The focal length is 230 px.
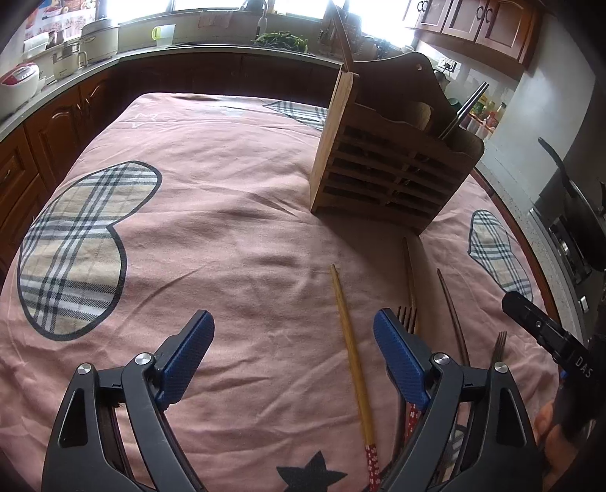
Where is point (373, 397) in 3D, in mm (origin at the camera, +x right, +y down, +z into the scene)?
(57, 104, 131)

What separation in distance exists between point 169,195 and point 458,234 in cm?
36.6

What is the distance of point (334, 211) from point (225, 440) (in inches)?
8.58

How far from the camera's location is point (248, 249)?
18.2 centimetres

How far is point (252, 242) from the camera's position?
187 mm

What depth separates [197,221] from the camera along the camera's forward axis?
187 millimetres

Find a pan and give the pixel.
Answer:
[579,227]

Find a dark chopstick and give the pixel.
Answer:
(452, 313)

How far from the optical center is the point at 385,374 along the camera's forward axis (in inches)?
5.65

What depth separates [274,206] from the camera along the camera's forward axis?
0.717 ft

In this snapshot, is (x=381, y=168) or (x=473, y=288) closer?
(x=381, y=168)

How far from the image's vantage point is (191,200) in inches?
7.87

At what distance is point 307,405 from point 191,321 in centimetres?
8.9

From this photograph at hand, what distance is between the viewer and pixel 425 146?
6.38 inches

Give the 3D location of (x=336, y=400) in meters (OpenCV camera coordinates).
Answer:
(0.029, 0.099, 0.127)

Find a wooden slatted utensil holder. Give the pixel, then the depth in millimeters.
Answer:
(394, 166), 183 millimeters

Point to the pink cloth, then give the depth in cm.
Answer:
(211, 235), 18.2 cm

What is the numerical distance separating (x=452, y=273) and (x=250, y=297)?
225 millimetres

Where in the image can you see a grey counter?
[114, 60]

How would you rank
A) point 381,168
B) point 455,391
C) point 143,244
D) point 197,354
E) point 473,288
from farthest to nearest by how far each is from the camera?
point 473,288
point 381,168
point 143,244
point 197,354
point 455,391

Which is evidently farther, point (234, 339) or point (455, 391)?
point (234, 339)

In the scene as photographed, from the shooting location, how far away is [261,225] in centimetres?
20.1
